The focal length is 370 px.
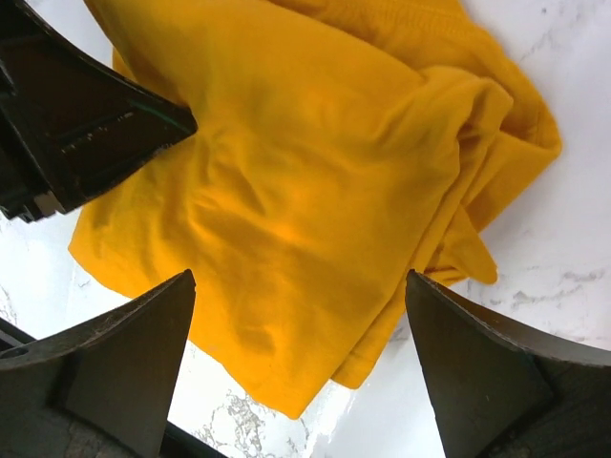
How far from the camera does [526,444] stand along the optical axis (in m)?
0.07

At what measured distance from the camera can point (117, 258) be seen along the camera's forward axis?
22.0 cm

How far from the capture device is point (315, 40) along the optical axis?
6.07 inches

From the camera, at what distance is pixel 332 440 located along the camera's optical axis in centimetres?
25.2

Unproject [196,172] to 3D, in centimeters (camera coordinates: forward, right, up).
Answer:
(20.5, -5.9, 3.2)

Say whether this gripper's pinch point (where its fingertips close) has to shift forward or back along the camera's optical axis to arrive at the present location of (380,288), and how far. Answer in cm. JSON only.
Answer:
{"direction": "forward", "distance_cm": 2.6}

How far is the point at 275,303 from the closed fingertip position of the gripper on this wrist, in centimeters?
4.8

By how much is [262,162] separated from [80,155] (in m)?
0.08

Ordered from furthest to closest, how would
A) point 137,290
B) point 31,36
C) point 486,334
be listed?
point 137,290, point 31,36, point 486,334

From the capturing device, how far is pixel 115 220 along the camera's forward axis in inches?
8.54

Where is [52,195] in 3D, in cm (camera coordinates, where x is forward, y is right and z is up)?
(14.0, -9.5, 1.3)

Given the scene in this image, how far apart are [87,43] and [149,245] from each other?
13.9 centimetres

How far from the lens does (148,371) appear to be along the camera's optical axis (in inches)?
4.13

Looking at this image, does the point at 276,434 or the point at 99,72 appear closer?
the point at 99,72

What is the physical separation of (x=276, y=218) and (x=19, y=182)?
106mm

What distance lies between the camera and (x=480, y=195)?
6.74 inches

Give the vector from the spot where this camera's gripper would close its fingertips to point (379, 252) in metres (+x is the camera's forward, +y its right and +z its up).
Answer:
(0.023, 0.037, 0.010)

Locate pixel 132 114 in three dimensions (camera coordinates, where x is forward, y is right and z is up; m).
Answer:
(0.174, -0.080, 0.054)

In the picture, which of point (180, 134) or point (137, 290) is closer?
point (180, 134)

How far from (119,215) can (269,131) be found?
0.345 ft

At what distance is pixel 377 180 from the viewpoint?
0.16 metres

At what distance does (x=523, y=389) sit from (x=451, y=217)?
0.347 ft

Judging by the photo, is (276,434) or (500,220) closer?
(500,220)

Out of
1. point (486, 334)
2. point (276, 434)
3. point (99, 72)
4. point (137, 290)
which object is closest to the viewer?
point (486, 334)

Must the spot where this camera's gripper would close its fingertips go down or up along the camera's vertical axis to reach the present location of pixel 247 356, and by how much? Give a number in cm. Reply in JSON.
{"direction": "down", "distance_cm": 4.6}

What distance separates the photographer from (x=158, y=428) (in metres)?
0.11
